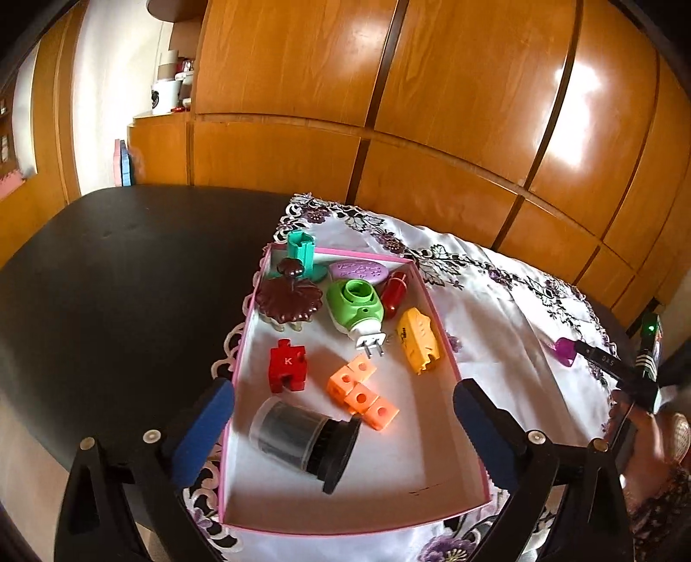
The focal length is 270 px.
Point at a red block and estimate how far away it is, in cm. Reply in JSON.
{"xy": [289, 362], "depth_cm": 21.5}
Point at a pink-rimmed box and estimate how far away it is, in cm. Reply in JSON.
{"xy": [418, 471], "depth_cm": 17.6}
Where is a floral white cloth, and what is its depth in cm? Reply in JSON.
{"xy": [502, 311], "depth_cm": 37.0}
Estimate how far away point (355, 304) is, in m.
0.250
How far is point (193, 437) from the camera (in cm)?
6.8
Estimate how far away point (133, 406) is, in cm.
16.3
